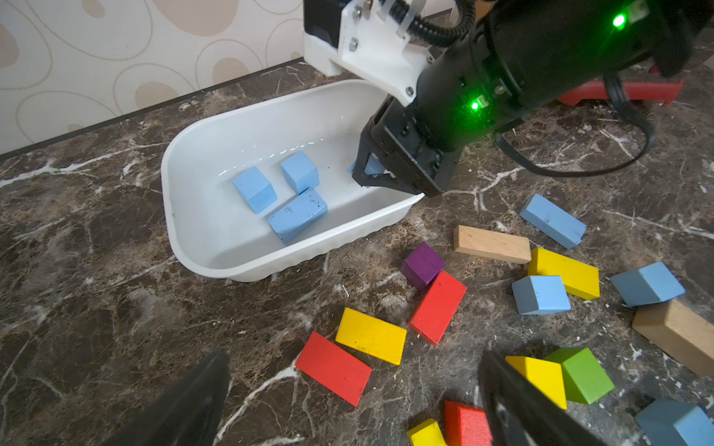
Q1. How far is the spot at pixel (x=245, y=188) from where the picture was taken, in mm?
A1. 263

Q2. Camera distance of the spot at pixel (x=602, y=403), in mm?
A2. 220

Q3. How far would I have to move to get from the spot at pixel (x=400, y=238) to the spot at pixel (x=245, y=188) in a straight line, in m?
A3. 0.174

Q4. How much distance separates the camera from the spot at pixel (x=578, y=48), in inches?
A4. 4.1

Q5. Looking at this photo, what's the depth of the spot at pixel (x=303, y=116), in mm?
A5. 294

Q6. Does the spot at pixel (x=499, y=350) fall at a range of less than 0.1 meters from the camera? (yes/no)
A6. no

